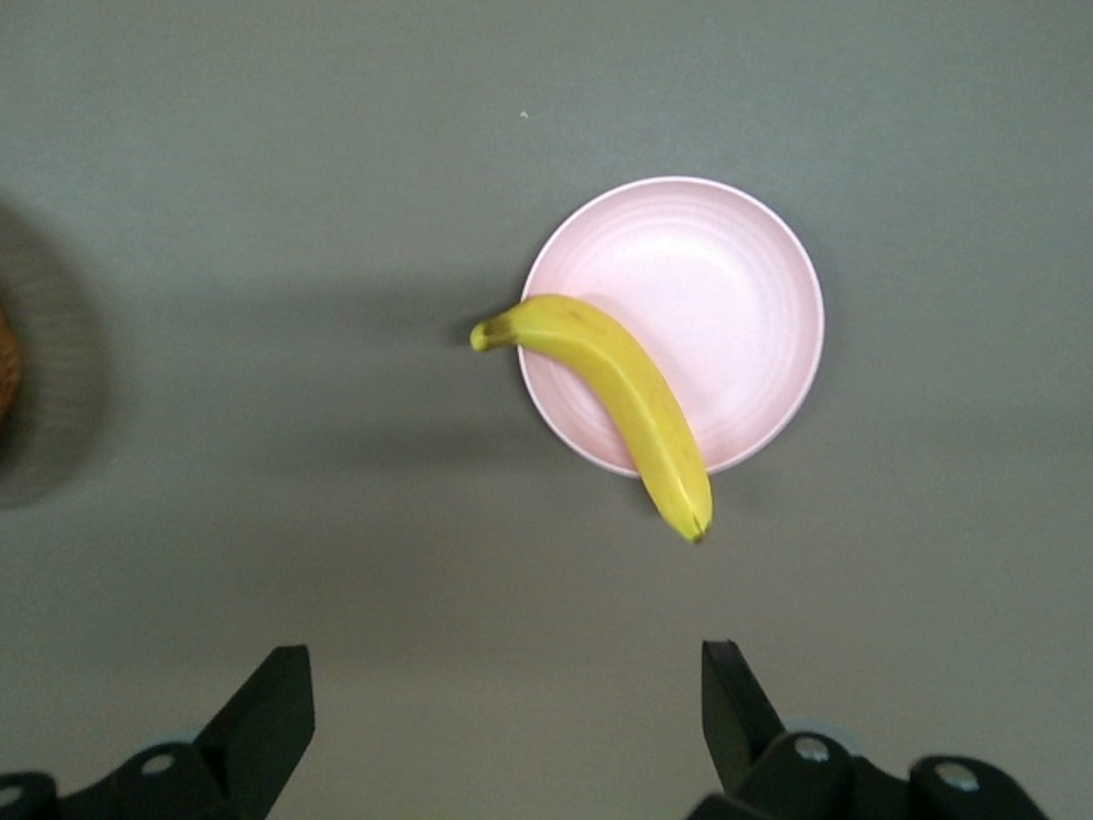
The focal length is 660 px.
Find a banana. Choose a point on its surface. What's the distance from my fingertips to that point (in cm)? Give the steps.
Where the fingertips would meet: at (507, 653), depth ≈ 16.4 cm
Banana: at (564, 328), depth ≈ 41.1 cm
Ahead = object depth − fingertip depth = 41.1 − 16.4 = 24.7 cm
Right of the fingertips ≈ 1.9 cm
Down from the fingertips ≈ -11.2 cm
Total distance = √(ahead² + right² + down²) = √(24.7² + 1.9² + (-11.2)²) = 27.2 cm
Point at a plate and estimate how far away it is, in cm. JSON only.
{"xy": [685, 257], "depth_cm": 42.6}
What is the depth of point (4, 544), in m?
0.519
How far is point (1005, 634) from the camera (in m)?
0.496
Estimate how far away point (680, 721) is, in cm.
53.2
